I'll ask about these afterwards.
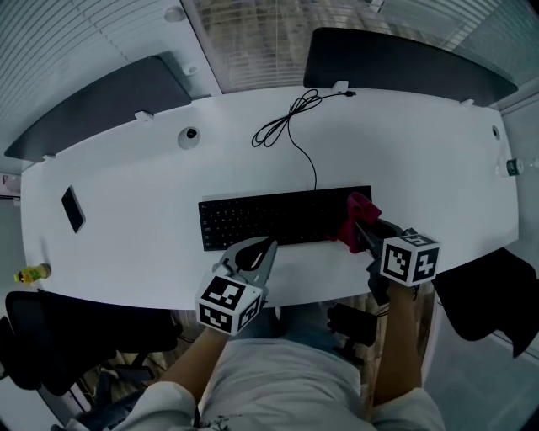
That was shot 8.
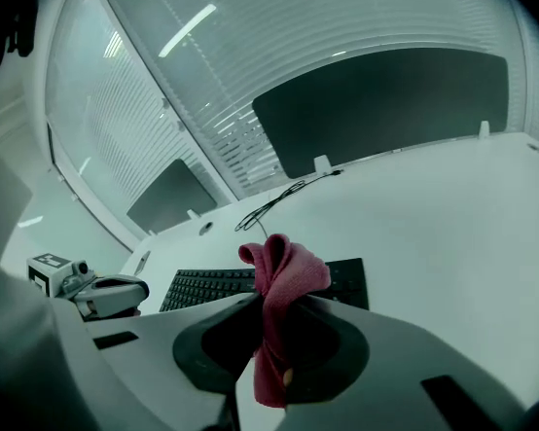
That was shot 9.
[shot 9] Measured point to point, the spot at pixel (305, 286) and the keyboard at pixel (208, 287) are 24.4 centimetres apart.
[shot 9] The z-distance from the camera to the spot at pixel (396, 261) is 15.2 centimetres.
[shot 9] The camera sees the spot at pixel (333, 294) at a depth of 15.2 centimetres.
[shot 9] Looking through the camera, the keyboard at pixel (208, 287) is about 25.9 centimetres away.
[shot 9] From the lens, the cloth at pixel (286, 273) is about 9.2 centimetres away.
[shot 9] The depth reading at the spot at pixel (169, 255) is 52.1 centimetres.
